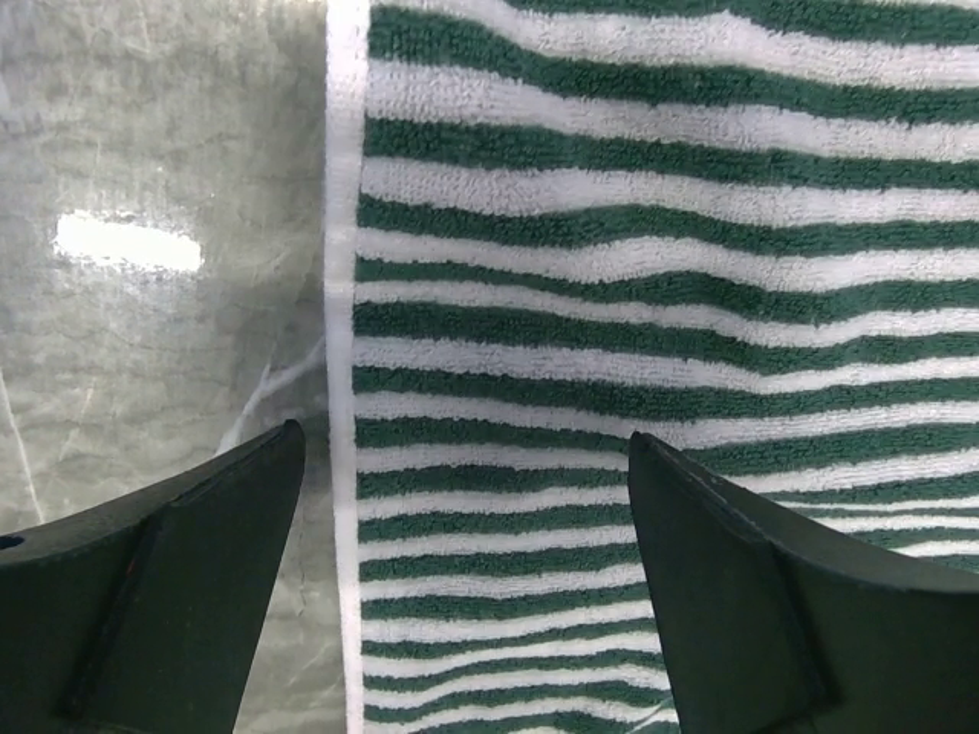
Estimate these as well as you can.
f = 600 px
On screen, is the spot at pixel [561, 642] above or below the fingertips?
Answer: below
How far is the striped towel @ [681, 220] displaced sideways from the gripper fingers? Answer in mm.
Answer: right by 50 mm
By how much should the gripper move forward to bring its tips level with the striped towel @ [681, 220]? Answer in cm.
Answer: around 3.4 cm
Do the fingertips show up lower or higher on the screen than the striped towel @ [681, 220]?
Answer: lower
